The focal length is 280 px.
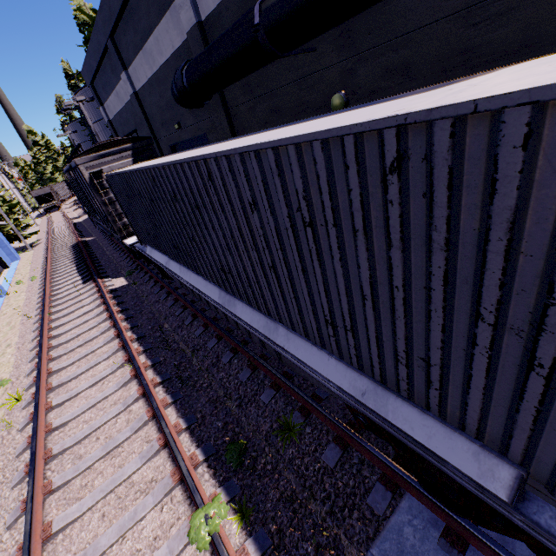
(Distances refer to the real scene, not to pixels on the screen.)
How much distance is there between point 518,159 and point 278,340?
3343mm

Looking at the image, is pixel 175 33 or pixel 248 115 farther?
pixel 175 33

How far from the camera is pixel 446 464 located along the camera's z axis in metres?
2.32

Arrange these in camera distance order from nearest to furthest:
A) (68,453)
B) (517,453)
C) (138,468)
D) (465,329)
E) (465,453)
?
1. (465,329)
2. (517,453)
3. (465,453)
4. (138,468)
5. (68,453)

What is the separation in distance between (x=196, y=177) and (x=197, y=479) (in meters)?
4.38

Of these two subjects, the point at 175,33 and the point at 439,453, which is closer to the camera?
the point at 439,453

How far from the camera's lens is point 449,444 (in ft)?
7.61

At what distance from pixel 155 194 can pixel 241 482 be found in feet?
17.7

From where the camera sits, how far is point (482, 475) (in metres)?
2.14

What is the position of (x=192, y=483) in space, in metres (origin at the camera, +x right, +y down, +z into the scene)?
(-1.21, 2.90, 3.92)

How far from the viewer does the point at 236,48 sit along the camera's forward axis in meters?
6.45

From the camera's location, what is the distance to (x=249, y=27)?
5910 mm

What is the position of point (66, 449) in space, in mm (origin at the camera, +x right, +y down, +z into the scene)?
(-4019, 3260, 5281)

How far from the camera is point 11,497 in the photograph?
4.79 meters

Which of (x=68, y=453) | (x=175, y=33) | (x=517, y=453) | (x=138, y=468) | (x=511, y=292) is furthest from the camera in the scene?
(x=175, y=33)

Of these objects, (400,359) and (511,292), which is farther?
(400,359)

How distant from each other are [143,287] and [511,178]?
1180cm

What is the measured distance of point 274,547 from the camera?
334 centimetres

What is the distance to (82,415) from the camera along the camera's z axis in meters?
5.97

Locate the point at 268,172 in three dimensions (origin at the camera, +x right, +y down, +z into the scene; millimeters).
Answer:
(-85, -982, 2586)

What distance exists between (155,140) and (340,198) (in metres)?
18.5

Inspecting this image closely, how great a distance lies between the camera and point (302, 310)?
343cm

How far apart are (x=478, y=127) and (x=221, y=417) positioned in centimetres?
540
